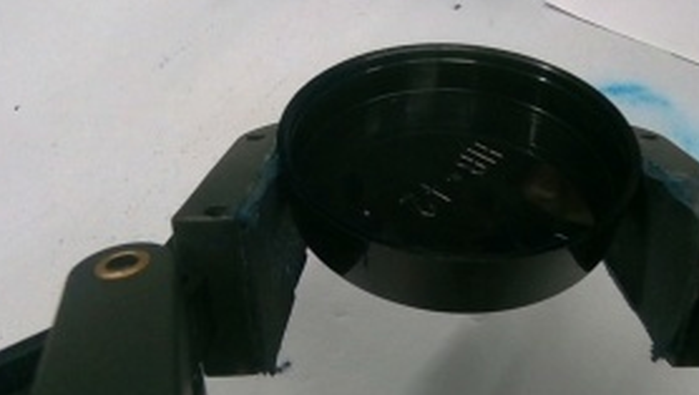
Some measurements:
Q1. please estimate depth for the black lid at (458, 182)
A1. 4.0in

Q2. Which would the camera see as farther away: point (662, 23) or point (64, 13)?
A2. Point (64, 13)

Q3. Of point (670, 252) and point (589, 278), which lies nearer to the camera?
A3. Point (670, 252)

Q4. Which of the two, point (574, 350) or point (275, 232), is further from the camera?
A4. Point (574, 350)

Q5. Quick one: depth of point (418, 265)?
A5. 3.0in

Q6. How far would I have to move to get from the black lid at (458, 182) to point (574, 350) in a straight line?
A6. 2.4in

